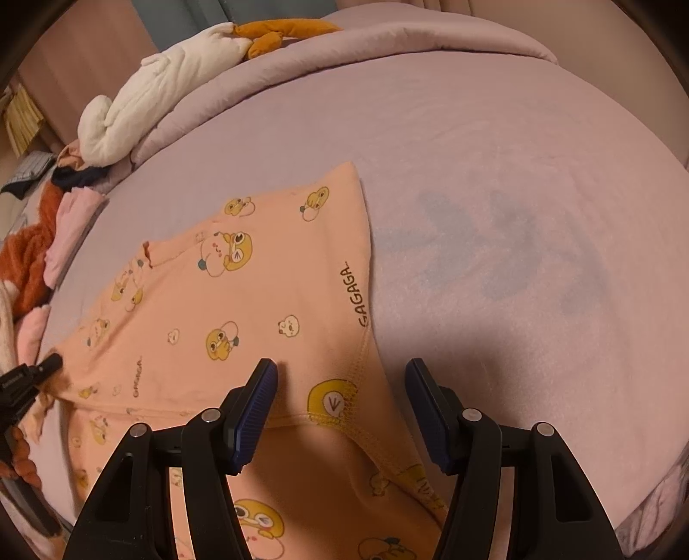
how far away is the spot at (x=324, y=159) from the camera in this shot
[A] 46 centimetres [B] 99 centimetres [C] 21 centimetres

C

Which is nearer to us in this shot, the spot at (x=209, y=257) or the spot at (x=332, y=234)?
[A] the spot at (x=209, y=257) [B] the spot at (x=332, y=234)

B

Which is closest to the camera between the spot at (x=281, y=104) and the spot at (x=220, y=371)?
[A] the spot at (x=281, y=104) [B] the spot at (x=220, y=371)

B

